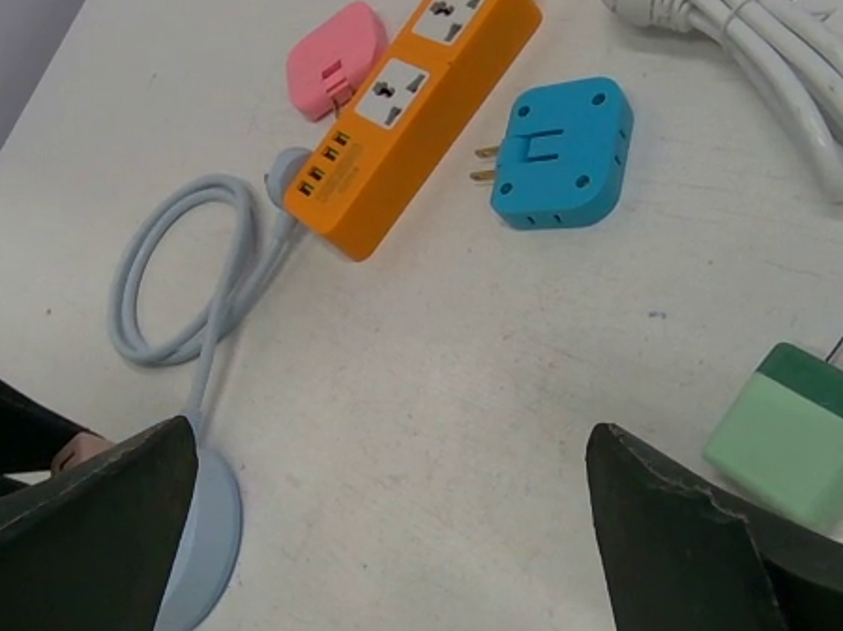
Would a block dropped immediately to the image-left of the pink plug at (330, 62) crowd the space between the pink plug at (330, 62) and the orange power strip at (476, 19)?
No.
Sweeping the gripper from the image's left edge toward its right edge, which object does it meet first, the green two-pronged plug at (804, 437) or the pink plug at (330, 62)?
The pink plug.
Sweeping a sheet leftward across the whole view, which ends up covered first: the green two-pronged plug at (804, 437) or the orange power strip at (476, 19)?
The green two-pronged plug.
